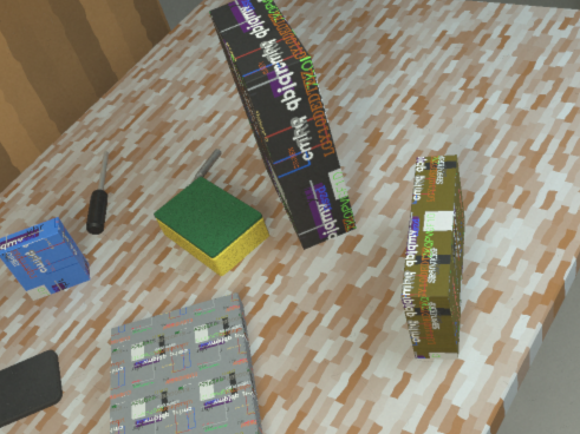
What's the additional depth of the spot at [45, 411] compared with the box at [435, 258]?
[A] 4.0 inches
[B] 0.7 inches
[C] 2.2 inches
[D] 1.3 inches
A
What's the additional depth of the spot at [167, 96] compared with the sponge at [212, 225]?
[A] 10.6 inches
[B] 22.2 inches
A
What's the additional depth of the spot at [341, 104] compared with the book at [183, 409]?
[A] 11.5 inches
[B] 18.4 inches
A
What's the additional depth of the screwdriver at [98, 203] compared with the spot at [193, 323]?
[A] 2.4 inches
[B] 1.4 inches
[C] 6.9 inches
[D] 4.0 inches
C
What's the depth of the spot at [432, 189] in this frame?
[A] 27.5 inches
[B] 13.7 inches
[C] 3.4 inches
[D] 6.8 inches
A
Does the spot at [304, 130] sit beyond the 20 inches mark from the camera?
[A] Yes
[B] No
A
